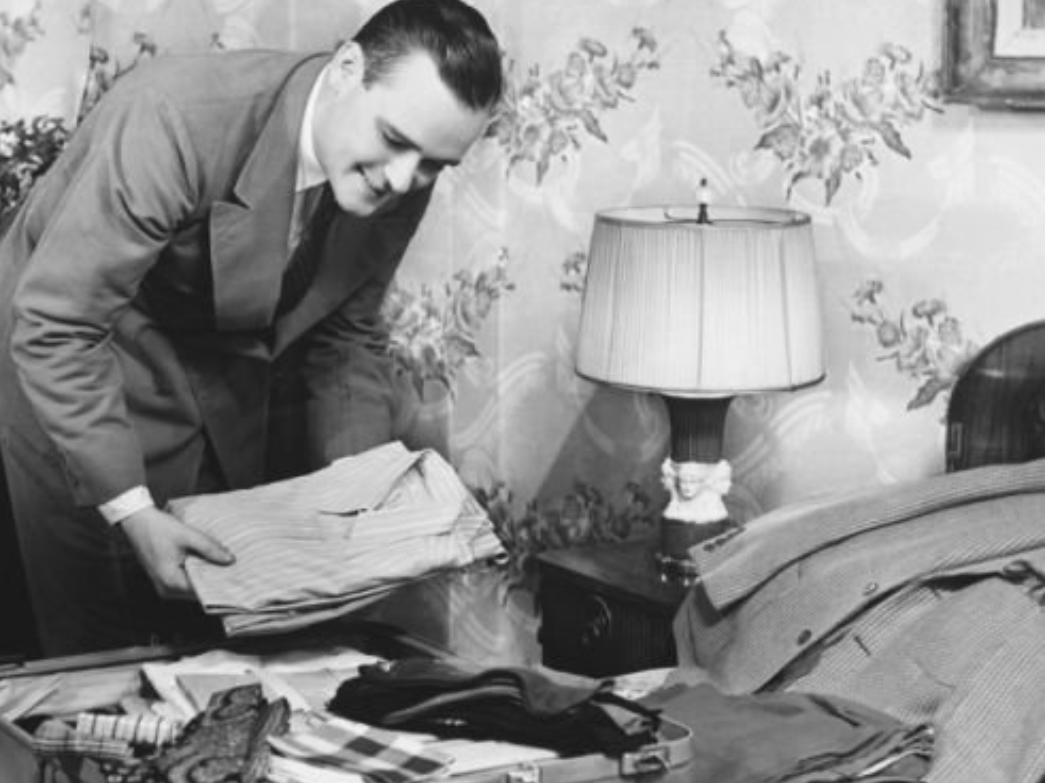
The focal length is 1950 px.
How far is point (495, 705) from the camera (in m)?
1.930
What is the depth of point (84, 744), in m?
1.813
